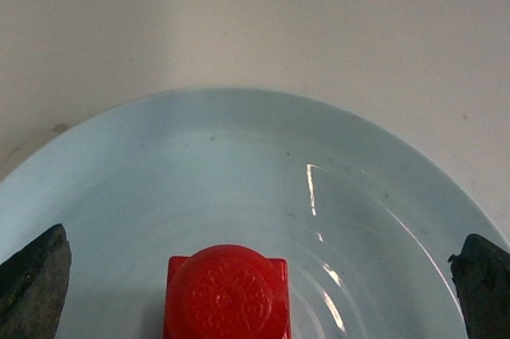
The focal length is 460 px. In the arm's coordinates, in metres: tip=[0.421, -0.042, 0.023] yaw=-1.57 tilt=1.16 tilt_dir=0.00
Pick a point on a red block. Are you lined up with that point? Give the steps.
Red block: at (226, 322)
Spot straight below the gripper: (263, 246)
Offset right in the picture ≈ -0.008 m
Offset up in the picture ≈ -0.017 m
Picture right, in the arm's axes = (cos(yaw), sin(yaw)) = (cos(-1.57), sin(-1.57)) = (0.001, -1.000)
Picture up, in the arm's axes = (-sin(yaw), cos(yaw)) = (1.000, 0.001)
Move = offset right × picture right + offset up × picture up = -0.008 × (0.001, -1.000) + (-0.017) × (1.000, 0.001) = (-0.017, 0.008) m
New position = tip + move = (0.421, -0.042) + (-0.017, 0.008) = (0.404, -0.034) m
Distance to move = √((-0.017)² + 0.008²) = 0.019 m
Lined up (within 0.02 m)? 0.019 < 0.02, so yes
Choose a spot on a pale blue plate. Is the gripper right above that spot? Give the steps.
Pale blue plate: at (189, 166)
Spot straight below the gripper: (263, 246)
Offset right in the picture ≈ -0.022 m
Offset up in the picture ≈ 0.052 m
Picture right, in the arm's axes = (cos(yaw), sin(yaw)) = (cos(-1.57), sin(-1.57)) = (0.001, -1.000)
Picture up, in the arm's axes = (-sin(yaw), cos(yaw)) = (1.000, 0.001)
Move = offset right × picture right + offset up × picture up = -0.022 × (0.001, -1.000) + 0.052 × (1.000, 0.001) = (0.052, 0.022) m
New position = tip + move = (0.421, -0.042) + (0.052, 0.022) = (0.473, -0.020) m
Distance to move = √(0.052² + 0.022²) = 0.056 m
Lined up (within 0.02 m)? 0.056 ≥ 0.02, so no
